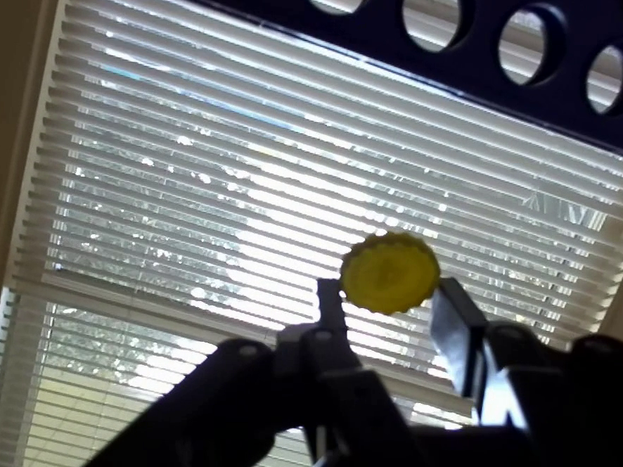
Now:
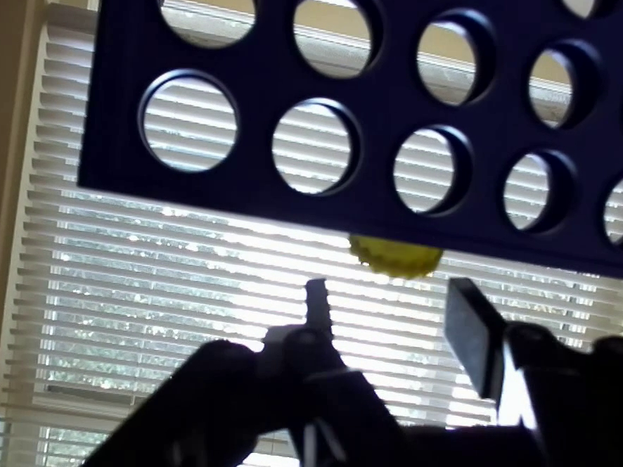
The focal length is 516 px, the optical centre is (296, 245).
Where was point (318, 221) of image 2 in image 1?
[335, 40]
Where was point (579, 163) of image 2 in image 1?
[571, 21]
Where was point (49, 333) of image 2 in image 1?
[62, 215]
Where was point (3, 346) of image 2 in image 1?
[18, 220]
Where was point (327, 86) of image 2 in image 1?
moved
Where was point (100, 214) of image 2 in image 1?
[120, 104]
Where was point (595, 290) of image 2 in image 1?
[591, 241]
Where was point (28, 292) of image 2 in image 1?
[45, 173]
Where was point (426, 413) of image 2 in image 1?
[409, 337]
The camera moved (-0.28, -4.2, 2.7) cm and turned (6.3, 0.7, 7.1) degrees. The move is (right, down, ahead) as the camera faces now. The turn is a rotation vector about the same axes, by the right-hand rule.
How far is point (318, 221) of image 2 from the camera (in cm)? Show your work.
In image 1: (335, 40)
Lens distortion: small
With the camera's turn undone = (335, 40) rotated by (-6.3, -0.7, -7.1) degrees = (306, 100)
Shift in y = 100 − 221 = -121 px
Pixels from centre = 100 − 245 = -145 px
Depth = (focal length × move down − pixels from centre × move ahead) ÷ shift = (516 × (-4.2) − (-145) × 2.7) ÷ (-121) = (-2167.2 − (-391.5)) ÷ (-121) = -1775.7 ÷ (-121) = 14.7 cm
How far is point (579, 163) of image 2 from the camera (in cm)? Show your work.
In image 1: (571, 21)
Lens distortion: small
With the camera's turn undone = (571, 21) rotated by (-6.3, -0.7, -7.1) degrees = (527, 57)
Shift in y = 57 − 163 = -106 px
Pixels from centre = 57 − 245 = -188 px
Depth = (focal length × move down − pixels from centre × move ahead) ÷ shift = (516 × (-4.2) − (-188) × 2.7) ÷ (-106) = (-2167.2 − (-507.6)) ÷ (-106) = -1659.6 ÷ (-106) = 15.7 cm
